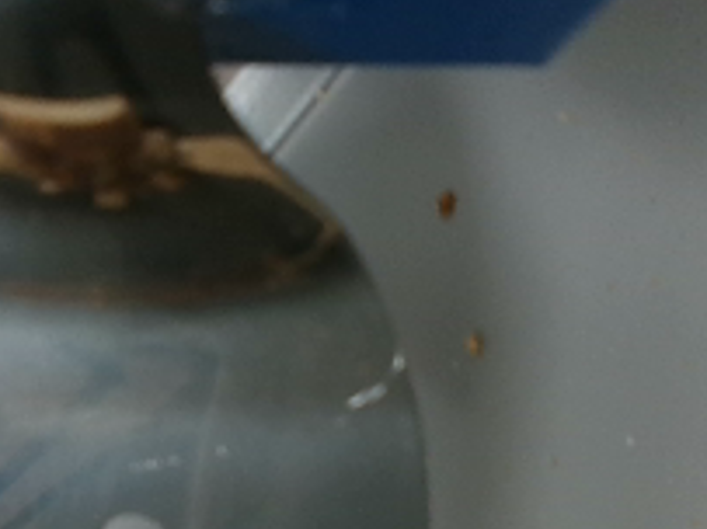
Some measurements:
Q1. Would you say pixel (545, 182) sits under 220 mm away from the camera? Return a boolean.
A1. true

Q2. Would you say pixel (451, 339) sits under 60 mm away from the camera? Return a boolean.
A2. false

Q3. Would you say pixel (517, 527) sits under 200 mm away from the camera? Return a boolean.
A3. true

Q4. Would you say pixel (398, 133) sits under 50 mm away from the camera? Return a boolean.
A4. false

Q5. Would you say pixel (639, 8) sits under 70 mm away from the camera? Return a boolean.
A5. false

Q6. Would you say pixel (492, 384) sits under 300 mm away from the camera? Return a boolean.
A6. true

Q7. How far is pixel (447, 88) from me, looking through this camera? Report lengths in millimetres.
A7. 124 mm

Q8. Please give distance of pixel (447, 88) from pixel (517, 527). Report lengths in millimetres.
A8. 55 mm

